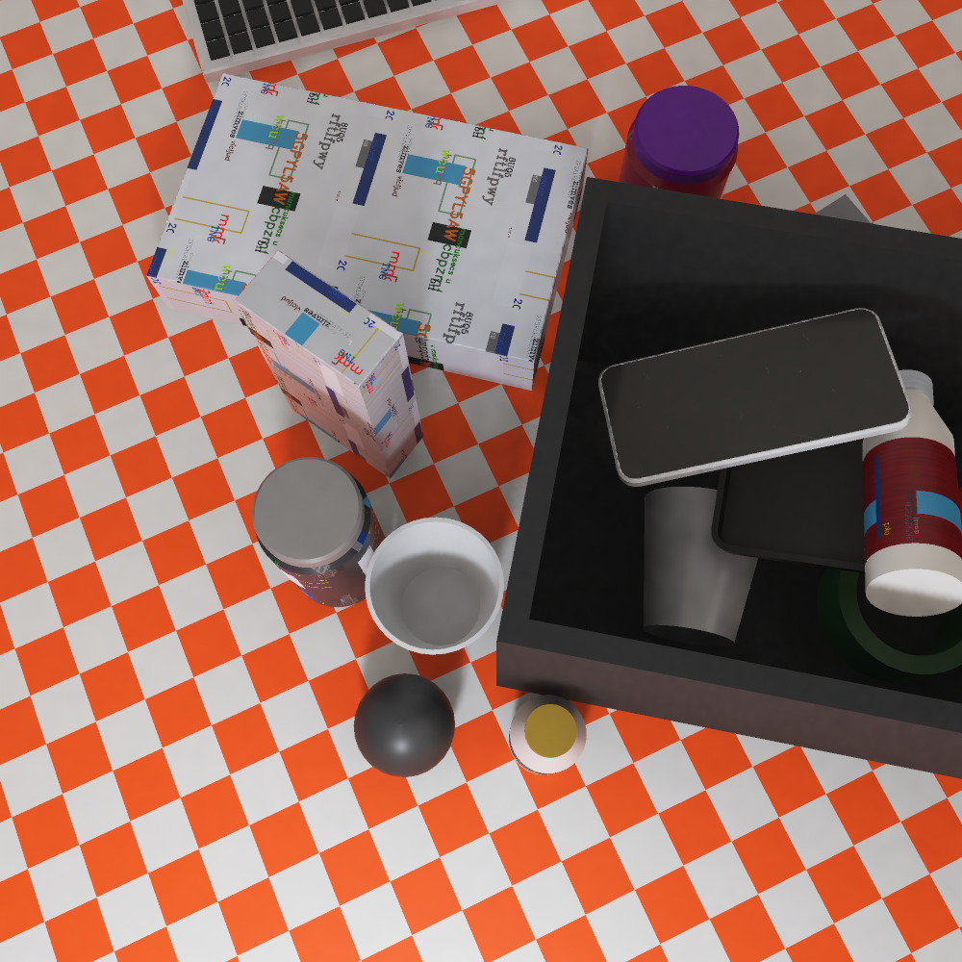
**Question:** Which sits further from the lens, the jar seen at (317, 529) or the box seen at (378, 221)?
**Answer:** box

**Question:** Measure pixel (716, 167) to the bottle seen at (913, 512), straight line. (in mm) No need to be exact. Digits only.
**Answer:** 294

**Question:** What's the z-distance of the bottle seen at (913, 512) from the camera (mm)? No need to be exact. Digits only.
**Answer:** 525

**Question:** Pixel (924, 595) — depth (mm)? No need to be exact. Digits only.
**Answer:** 524

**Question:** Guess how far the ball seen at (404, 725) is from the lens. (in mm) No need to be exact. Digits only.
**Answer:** 638

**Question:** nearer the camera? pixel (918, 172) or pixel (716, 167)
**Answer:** pixel (716, 167)

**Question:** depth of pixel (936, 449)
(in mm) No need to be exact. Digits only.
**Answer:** 547

